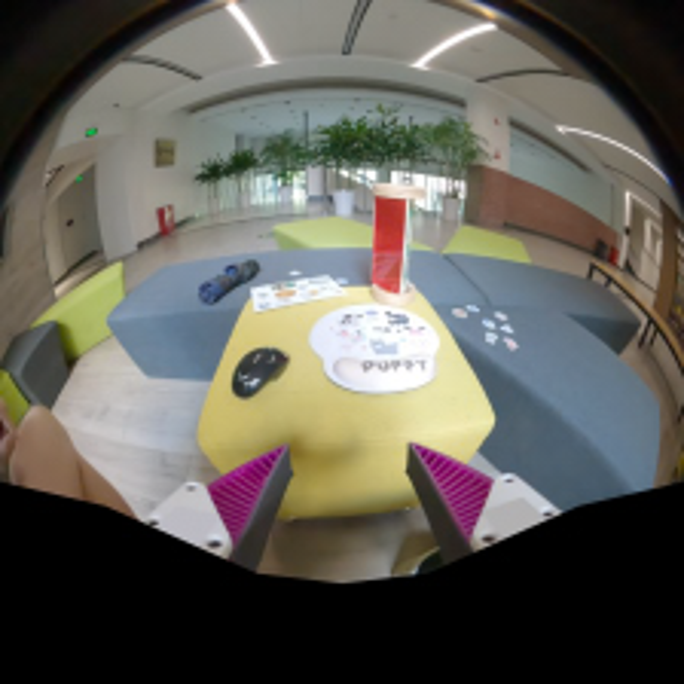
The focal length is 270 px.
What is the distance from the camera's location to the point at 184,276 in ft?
2.932

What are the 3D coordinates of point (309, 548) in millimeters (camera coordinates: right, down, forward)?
(-77, 488, 483)

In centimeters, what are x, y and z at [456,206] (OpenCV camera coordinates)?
(205.2, -243.5, 405.1)

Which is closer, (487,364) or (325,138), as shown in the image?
(487,364)

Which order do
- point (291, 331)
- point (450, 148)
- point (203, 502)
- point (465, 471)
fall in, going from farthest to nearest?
point (450, 148) → point (291, 331) → point (465, 471) → point (203, 502)

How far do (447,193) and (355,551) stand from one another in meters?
5.287

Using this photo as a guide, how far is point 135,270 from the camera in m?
2.517

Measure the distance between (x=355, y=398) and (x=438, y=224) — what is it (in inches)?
170.04

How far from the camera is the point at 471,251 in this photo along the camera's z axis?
3.637 ft

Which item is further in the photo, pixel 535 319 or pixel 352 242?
pixel 352 242

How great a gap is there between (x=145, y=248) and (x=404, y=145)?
4720 mm

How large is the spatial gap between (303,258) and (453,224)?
4.017 m

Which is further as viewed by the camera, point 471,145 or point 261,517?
point 471,145

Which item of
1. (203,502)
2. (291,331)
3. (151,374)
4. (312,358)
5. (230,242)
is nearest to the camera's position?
(203,502)

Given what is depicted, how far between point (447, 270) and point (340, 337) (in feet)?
2.073

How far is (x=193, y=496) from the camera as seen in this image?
0.084 meters

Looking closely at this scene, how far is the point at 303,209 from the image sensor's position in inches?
184.27

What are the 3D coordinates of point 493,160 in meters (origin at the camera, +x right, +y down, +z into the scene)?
(2.705, -3.250, 3.340)

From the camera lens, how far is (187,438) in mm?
746

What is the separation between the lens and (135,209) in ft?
10.398

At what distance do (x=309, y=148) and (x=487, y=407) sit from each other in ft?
21.725

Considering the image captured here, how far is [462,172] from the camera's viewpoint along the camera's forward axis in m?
3.838

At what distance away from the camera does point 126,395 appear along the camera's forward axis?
86.4 cm
